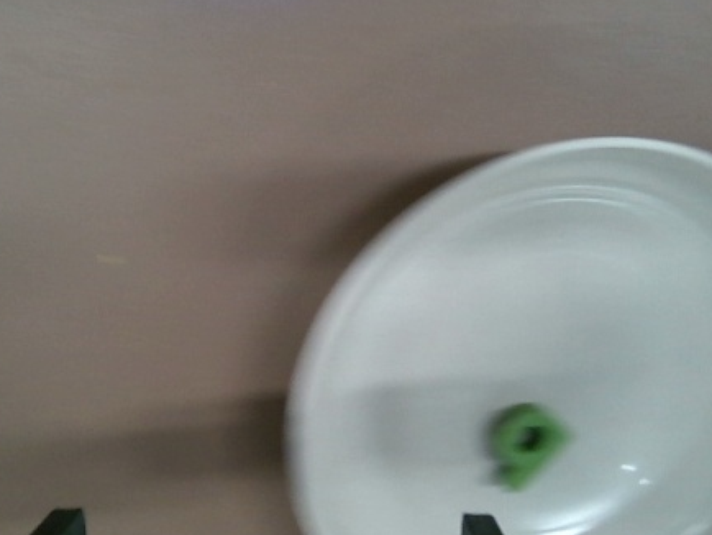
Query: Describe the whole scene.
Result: A shiny white plate sits on a brownish surface, partly cut off by the edge of the photo. A small green object with a round hole lies on the plate. Two dark gripper tips show at the bottom, and the picture is a little blurry.
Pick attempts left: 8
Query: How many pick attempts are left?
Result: There are 8 pick attempts left.
Query: Which is nearer to the camera, would you say: the spot at pixel (76, 27) or the spot at pixel (612, 100)?
Result: spot at pixel (76, 27)
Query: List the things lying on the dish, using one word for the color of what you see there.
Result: Green
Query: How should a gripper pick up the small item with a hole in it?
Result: Gently, by its outer sides.
